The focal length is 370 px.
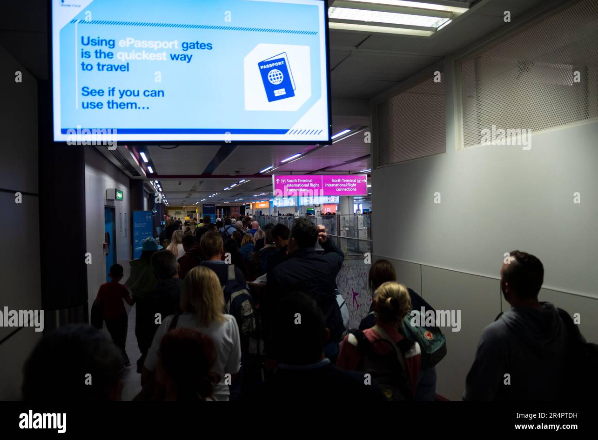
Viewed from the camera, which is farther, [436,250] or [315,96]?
[436,250]

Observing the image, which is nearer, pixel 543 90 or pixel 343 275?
pixel 543 90

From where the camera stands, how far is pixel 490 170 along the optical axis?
3.39 meters

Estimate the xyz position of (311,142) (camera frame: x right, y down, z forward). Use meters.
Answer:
(0.08, -0.53, 2.56)

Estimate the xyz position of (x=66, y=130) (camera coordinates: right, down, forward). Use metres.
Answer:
(-1.38, -0.53, 2.21)

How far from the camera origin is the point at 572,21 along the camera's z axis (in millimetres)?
2706

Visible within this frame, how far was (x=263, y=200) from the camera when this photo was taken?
36.6 m

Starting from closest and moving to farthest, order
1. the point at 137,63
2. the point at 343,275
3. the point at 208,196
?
the point at 137,63 → the point at 343,275 → the point at 208,196

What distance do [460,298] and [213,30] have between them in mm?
3193

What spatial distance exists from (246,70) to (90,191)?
5471 millimetres

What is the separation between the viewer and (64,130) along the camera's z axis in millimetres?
2206

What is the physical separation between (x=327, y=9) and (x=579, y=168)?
208cm

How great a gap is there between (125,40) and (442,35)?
2.67m

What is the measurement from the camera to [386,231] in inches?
202

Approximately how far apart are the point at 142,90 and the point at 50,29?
0.59 meters

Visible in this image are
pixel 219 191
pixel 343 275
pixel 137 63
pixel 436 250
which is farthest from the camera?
pixel 219 191

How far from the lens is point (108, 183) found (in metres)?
8.87

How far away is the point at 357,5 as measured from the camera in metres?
2.88

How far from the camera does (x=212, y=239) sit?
3096mm

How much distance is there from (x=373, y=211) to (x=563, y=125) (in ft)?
9.51

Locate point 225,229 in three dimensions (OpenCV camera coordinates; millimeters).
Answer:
(-1706, 220, 8677)

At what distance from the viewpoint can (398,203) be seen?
15.8ft
